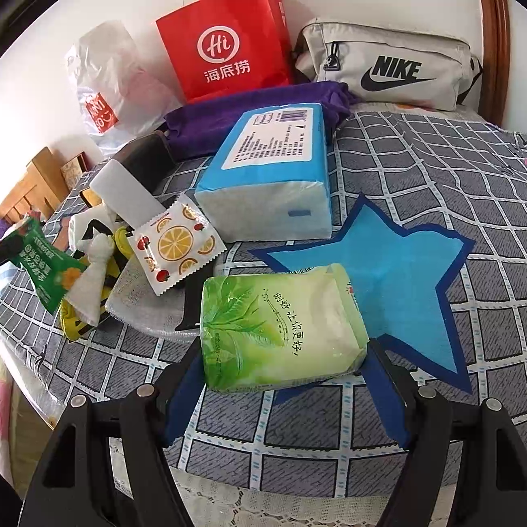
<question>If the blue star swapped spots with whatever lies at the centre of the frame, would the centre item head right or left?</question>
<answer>Right</answer>
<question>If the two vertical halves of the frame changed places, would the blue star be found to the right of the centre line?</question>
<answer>No</answer>
